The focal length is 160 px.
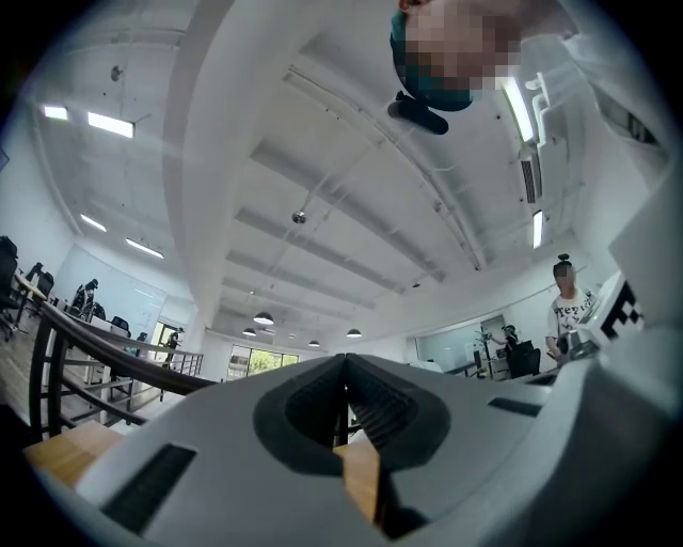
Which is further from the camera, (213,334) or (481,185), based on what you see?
(213,334)

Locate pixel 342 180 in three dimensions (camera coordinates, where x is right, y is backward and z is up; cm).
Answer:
(-1.4, -234.1, 149.3)

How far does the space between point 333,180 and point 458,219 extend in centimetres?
235.6

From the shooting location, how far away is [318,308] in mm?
6371

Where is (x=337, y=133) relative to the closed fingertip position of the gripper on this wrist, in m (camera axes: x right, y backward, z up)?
(-0.076, -1.610, 1.912)

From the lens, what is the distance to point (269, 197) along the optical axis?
2.631 metres

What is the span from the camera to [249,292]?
5.143 m

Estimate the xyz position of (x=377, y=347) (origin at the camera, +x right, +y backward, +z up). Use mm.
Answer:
(1368, -6023, -2944)

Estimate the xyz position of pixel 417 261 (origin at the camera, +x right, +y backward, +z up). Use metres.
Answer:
(1.918, -3.900, 0.329)

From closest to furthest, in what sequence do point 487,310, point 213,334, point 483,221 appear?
1. point 483,221
2. point 487,310
3. point 213,334

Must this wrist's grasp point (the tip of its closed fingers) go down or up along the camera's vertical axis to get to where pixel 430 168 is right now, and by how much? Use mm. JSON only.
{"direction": "up", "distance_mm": 1535}

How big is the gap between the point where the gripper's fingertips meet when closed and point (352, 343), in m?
7.251

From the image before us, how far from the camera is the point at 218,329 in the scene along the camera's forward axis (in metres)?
5.586

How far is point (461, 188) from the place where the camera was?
6.897ft

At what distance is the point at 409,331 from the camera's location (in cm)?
519.9

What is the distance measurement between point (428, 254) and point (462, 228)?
4.021 feet

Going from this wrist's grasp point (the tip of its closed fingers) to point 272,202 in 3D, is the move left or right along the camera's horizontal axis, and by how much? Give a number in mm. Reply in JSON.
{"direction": "left", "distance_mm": 1323}

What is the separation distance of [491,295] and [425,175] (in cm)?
402.2

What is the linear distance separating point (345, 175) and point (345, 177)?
3.6 cm

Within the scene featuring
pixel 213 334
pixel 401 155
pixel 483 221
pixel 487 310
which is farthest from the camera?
pixel 213 334

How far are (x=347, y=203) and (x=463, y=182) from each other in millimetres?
2006

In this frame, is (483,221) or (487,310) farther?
(487,310)

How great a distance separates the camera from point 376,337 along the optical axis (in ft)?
19.784

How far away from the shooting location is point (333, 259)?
3.999 meters

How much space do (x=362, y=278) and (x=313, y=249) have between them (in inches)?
74.16

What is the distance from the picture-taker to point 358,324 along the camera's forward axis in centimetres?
685.2

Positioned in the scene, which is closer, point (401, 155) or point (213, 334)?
point (401, 155)
